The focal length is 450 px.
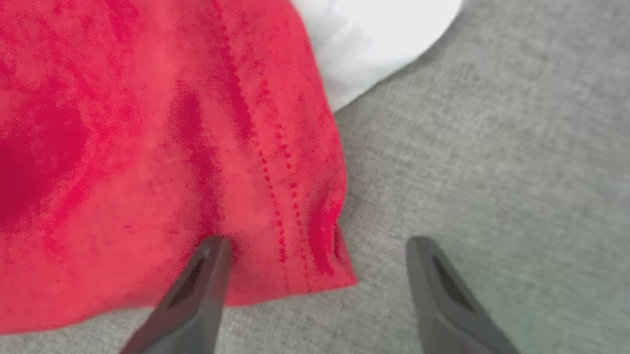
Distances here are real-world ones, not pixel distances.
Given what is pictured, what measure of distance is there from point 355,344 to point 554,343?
4.8 cm

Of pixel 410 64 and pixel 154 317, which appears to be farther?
pixel 410 64

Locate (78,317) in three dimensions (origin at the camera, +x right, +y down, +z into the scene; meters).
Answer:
(-0.067, 0.039, 0.121)

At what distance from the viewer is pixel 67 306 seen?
0.121m

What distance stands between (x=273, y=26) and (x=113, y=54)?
4.9 centimetres

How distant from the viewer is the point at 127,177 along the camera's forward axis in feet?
0.389

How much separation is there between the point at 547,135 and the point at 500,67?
0.071ft

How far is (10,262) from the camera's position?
125 millimetres

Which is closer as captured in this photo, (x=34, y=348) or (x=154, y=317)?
(x=154, y=317)

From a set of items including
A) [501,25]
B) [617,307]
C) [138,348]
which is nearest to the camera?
[138,348]

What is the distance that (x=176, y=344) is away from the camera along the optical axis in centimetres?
7.5

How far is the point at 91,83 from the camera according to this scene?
0.131m

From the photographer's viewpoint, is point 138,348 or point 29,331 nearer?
point 138,348

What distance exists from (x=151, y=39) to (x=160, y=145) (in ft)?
0.098

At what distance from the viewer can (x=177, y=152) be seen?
0.381 ft

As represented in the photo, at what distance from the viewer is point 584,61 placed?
119 millimetres

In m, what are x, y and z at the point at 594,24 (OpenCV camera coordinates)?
(0.074, -0.040, 0.121)

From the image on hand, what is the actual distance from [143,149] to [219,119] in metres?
0.022

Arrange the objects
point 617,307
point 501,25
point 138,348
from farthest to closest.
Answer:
point 501,25, point 617,307, point 138,348

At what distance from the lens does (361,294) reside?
111 millimetres

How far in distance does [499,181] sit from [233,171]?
0.068m

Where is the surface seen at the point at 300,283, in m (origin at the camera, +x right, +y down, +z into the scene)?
(-0.004, 0.027, 0.111)

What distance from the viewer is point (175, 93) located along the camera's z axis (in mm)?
117
